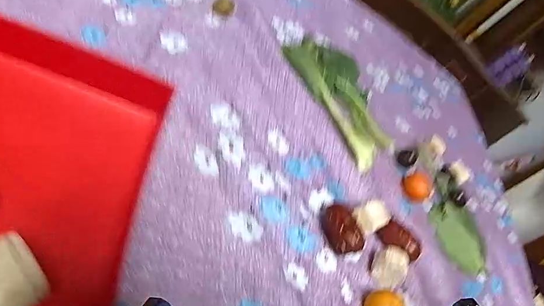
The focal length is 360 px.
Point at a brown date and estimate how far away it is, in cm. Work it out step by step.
Pixel: (340, 226)
Opposite edges: (329, 206), (353, 252)
Size in pixels = sqrt((353 - 329)**2 + (252 - 206)**2) = 52 px
Real size ~ 4.1 cm
Depth = focal length * real size / size in pixels = 360 * 4.1 / 52 = 28.4 cm
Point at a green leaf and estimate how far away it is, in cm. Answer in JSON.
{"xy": [460, 240], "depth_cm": 41.5}
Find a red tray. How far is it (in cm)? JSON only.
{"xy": [67, 126], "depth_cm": 19.0}
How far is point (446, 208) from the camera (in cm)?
42.8
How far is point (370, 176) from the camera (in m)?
0.367
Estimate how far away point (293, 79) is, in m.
0.365
